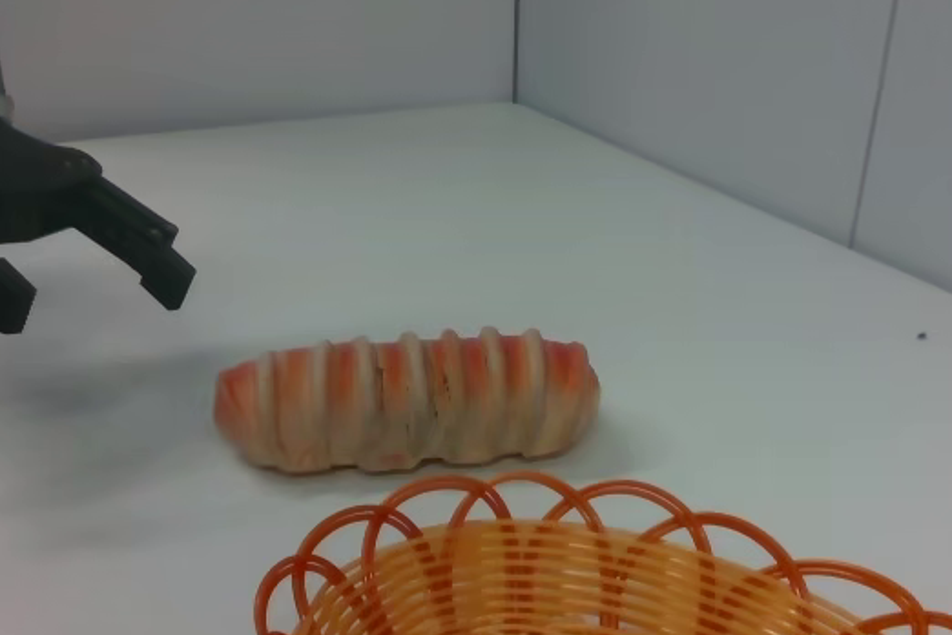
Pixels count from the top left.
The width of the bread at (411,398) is 50 mm.
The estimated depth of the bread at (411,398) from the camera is 406 mm.
